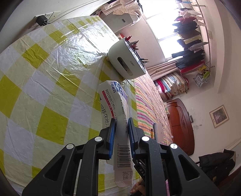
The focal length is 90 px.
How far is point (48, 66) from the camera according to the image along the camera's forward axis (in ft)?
0.50

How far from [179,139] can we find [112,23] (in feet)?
10.02

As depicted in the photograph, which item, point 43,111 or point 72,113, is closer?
point 43,111

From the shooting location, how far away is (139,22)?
177.9 centimetres

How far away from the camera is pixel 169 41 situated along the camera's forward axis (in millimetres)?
2148

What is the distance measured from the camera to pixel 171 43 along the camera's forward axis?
2.19m

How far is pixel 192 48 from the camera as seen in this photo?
1.46m

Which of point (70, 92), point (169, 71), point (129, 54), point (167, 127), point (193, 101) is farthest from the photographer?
point (169, 71)

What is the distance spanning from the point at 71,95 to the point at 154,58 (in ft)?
9.80

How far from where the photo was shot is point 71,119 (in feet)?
0.57

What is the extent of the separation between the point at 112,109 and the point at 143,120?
44.6cm

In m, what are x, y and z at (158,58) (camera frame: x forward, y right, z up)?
(2.603, 1.195, 1.286)

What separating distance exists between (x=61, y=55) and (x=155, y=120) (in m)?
0.78

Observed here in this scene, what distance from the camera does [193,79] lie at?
251.9 cm

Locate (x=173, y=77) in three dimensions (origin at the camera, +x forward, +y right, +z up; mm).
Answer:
(2597, 1670, 687)

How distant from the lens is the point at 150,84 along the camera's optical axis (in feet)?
4.11

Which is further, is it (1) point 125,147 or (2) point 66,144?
(2) point 66,144
